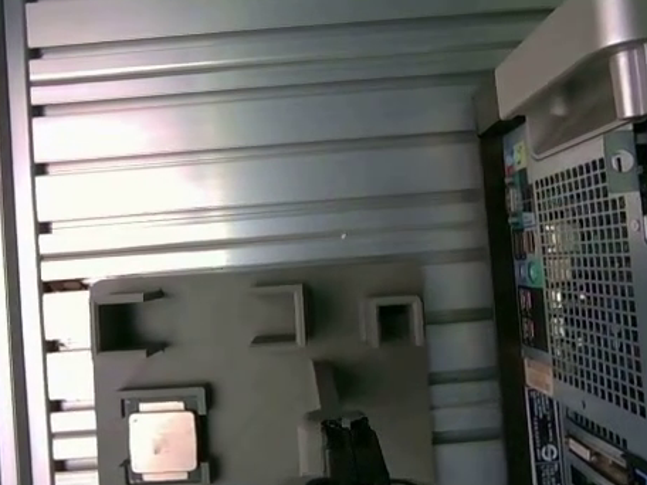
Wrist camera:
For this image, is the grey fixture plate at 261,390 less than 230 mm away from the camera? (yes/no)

No

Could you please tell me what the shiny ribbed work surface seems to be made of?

Metal, possibly aluminium

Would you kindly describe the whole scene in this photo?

A dark grey fixture with several raised holders sits on a ribbed work surface, and a small square component rests in one of the holders. On the right is part of a desktop computer case with a perforated panel and coloured ports. Dark gripper tips are visible at the bottom of the view.

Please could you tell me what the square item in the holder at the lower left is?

A computer processor chip

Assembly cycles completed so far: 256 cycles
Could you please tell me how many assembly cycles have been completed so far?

So far, 256 cycles have been completed.

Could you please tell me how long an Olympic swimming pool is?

An Olympic swimming pool is 50 metres long.

